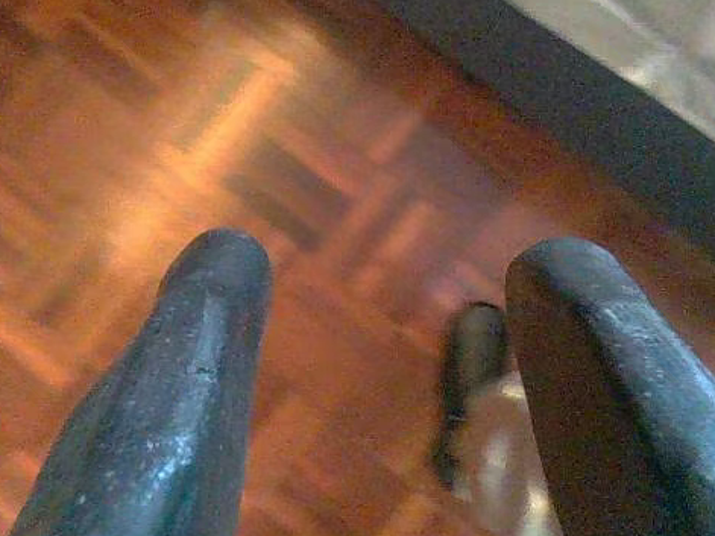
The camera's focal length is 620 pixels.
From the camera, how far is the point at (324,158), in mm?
662 mm

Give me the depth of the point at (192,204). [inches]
26.0 in

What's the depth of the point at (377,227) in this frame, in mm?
668 mm

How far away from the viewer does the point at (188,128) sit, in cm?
65.8 cm

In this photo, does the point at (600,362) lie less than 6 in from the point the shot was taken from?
Yep

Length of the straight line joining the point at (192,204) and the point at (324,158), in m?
0.152 m

